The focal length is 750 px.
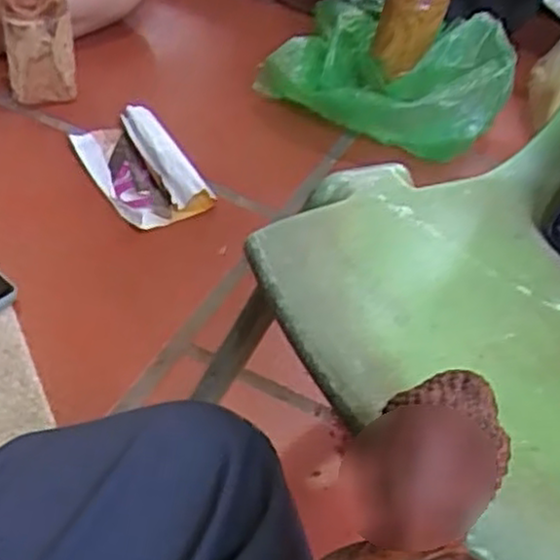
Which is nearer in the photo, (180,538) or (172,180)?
(180,538)

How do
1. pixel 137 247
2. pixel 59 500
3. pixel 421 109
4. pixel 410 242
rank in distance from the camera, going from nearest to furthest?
pixel 59 500 < pixel 410 242 < pixel 137 247 < pixel 421 109

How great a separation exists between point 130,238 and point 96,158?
0.149 metres

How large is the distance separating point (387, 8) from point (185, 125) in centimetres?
29.5

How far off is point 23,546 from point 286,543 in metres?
0.140

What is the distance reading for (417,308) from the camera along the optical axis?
17.66 inches

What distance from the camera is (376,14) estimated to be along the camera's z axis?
1.145 meters

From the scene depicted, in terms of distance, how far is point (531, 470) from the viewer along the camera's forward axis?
372 millimetres

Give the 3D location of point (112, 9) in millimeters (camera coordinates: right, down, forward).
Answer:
(-243, -382, 1094)

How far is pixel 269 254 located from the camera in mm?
454

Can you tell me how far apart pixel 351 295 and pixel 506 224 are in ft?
0.496

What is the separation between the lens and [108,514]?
14.15 inches

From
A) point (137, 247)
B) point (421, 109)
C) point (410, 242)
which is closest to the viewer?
point (410, 242)

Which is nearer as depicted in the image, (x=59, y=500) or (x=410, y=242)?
(x=59, y=500)

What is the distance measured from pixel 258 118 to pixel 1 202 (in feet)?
1.209

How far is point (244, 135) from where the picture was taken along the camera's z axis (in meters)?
1.053

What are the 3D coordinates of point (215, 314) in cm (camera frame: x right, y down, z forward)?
(-6.6, 3.5, 75.2)

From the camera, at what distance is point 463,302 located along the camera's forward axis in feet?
1.534

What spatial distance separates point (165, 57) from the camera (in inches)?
43.00

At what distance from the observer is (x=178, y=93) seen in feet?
3.474

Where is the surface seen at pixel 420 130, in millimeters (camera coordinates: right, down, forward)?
(163, -176, 963)

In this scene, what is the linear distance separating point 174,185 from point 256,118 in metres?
0.213

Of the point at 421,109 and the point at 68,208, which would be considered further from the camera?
the point at 421,109
